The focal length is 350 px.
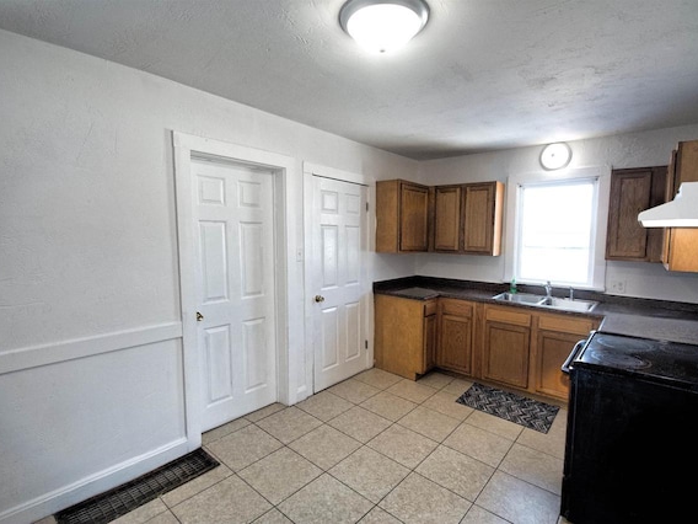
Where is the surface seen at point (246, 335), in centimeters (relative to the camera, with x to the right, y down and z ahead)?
(-83, 59, 285)

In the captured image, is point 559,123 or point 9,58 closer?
point 9,58

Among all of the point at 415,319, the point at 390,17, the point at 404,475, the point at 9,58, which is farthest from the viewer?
the point at 415,319

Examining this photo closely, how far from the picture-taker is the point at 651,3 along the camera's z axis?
1329 mm

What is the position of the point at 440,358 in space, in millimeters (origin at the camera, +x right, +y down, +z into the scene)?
(959, 1003, 3598)

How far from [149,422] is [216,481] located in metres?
0.55

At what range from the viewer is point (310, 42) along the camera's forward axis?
5.48ft

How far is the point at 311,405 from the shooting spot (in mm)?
3023

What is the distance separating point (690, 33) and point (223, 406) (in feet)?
11.5

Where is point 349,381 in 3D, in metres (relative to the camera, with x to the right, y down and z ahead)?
(0.01, 1.20, 3.50)

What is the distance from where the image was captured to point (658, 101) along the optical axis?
2259mm

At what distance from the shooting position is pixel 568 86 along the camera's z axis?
2093 millimetres

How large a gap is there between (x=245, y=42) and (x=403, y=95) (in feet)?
3.42

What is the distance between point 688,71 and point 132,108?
3109mm

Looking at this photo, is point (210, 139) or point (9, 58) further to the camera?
point (210, 139)

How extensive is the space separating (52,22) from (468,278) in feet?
12.6

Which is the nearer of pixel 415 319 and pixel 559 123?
pixel 559 123

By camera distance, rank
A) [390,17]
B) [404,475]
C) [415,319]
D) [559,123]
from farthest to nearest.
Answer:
[415,319]
[559,123]
[404,475]
[390,17]

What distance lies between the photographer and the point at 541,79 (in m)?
2.01

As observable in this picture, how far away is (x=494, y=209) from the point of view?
3.52 metres

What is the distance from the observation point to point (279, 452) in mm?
2381

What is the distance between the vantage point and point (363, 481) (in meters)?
2.09

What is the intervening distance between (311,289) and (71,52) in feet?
7.10
